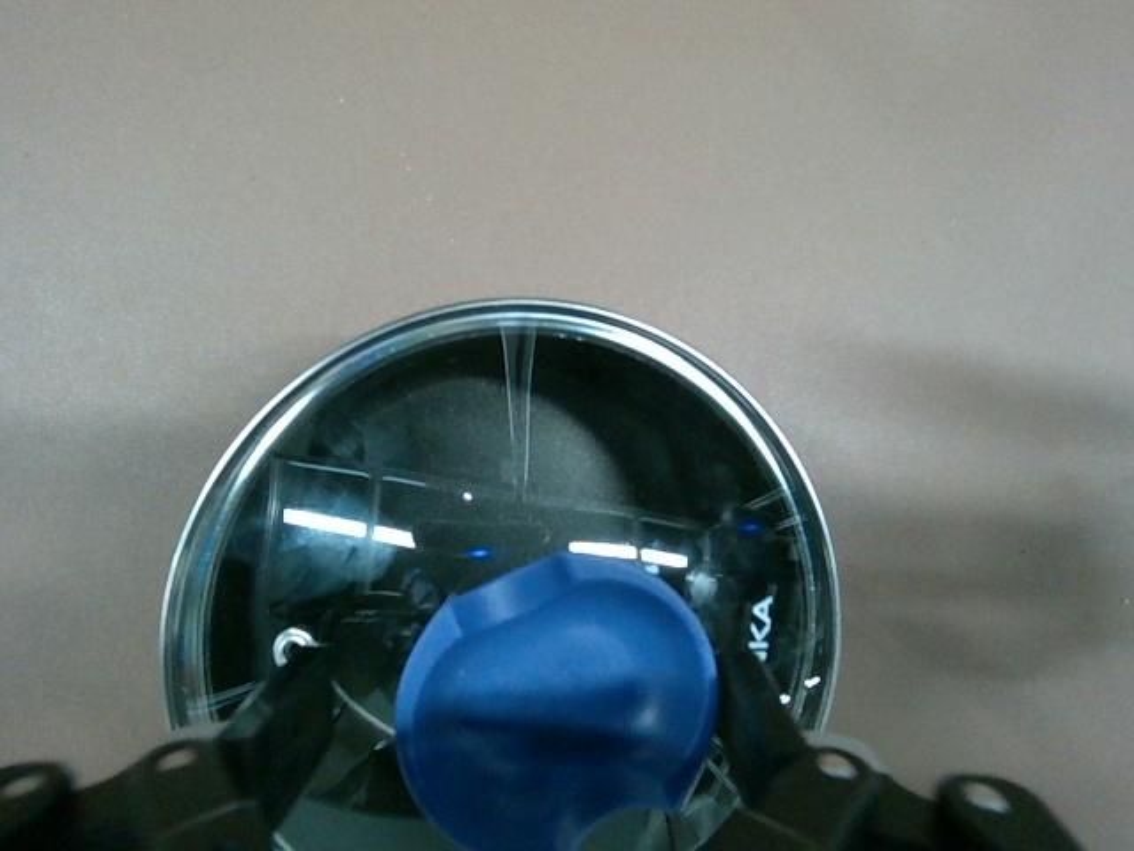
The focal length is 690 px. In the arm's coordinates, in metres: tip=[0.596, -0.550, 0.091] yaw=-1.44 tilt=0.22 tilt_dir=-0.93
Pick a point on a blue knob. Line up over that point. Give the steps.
Blue knob: at (557, 704)
Spot straight below the gripper: (529, 692)
Offset right in the image ~ 0.001 m
Offset up in the image ~ 0.010 m
Image right, in the arm's axes = (cos(yaw), sin(yaw)) = (cos(-1.44), sin(-1.44)) = (0.130, -0.991)
Image up, in the arm's axes = (-sin(yaw), cos(yaw)) = (0.991, 0.130)
Move = offset right * image right + offset up * image up = 0.001 * (0.130, -0.991) + 0.010 * (0.991, 0.130) = (0.010, 0.000) m
Target = tip + move = (0.596, -0.550) + (0.010, 0.000) = (0.606, -0.550) m
Distance to move = sqrt(0.010**2 + 0.000**2) = 0.010 m
Lined up already (within 0.02 m)? 0.010 < 0.02, so yes
